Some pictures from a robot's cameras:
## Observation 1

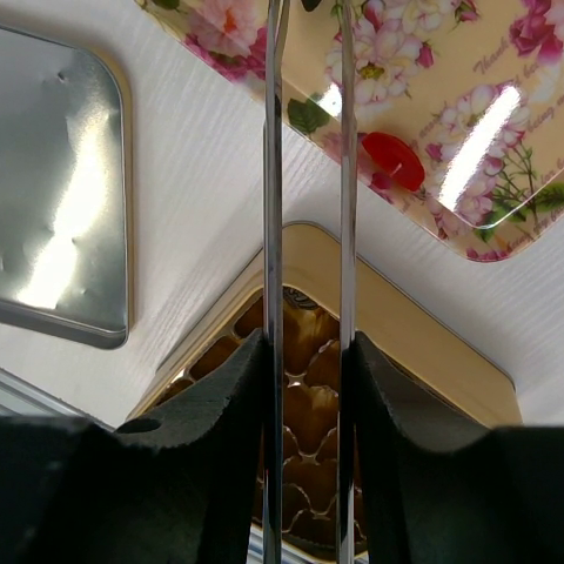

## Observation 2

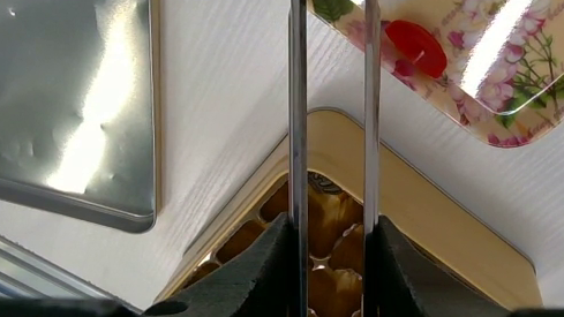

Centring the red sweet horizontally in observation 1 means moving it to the left.
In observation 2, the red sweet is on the right.
